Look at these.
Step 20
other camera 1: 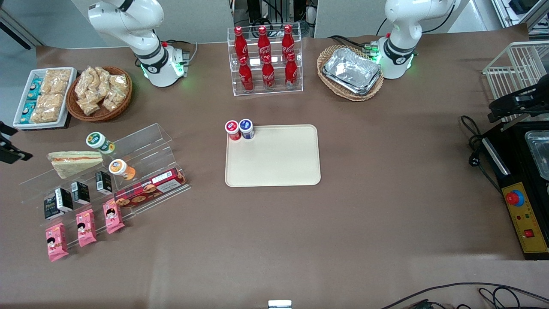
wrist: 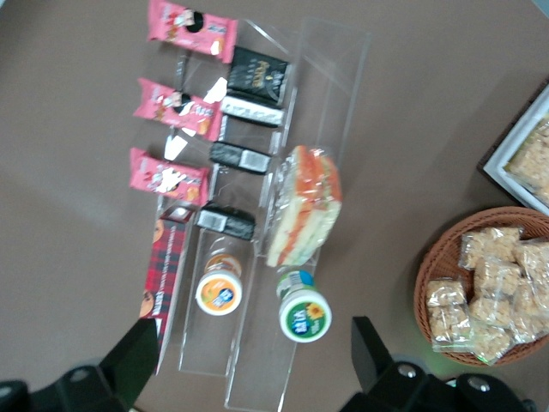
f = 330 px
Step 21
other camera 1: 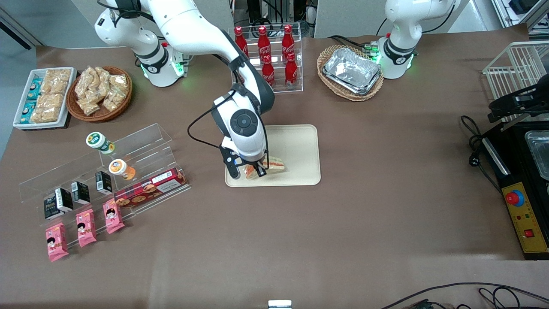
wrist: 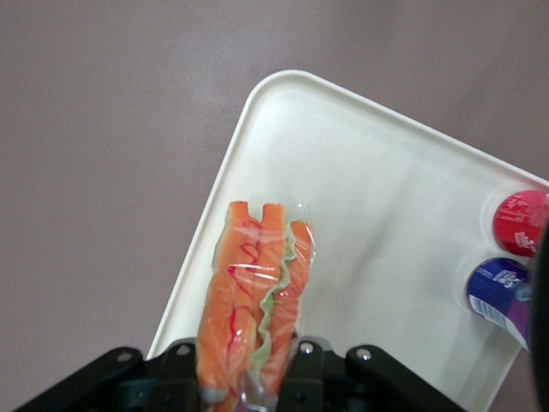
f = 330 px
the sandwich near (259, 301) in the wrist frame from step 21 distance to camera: 11.5 centimetres
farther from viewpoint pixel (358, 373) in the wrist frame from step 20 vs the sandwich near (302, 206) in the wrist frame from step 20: The sandwich near (302, 206) in the wrist frame from step 20
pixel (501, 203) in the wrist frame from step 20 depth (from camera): 58.9 centimetres
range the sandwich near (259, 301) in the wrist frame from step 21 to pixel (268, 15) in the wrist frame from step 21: 20.0 centimetres
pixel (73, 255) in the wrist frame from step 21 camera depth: 24.4 centimetres
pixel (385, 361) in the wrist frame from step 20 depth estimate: 10.4 centimetres
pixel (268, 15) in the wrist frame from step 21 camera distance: 22.8 centimetres
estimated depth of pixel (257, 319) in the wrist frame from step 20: 59.6 centimetres
